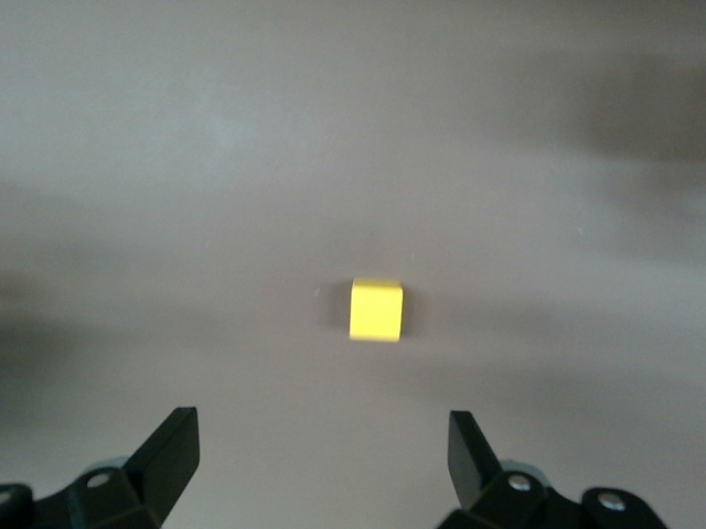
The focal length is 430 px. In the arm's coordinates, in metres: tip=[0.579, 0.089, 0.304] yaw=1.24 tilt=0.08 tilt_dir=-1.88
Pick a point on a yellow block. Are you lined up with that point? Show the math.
Yellow block: pixel (376, 298)
Spot straight below the gripper: (362, 296)
Gap right in the picture ≈ 0.013 m
Gap up in the picture ≈ -0.002 m
Picture right, in the arm's axes = (cos(yaw), sin(yaw)) = (cos(1.24), sin(1.24)) = (0.325, 0.946)
Picture up, in the arm's axes = (-sin(yaw), cos(yaw)) = (-0.946, 0.325)
Move = gap right × picture right + gap up × picture up = 0.013 × (0.325, 0.946) + (-0.002) × (-0.946, 0.325) = (0.006, 0.012) m
New position = tip + move = (0.579, 0.089) + (0.006, 0.012) = (0.585, 0.101) m
Length of the move = √(0.006² + 0.012²) = 0.013 m
Lined up (within 0.02 m)? 0.013 < 0.02, so yes
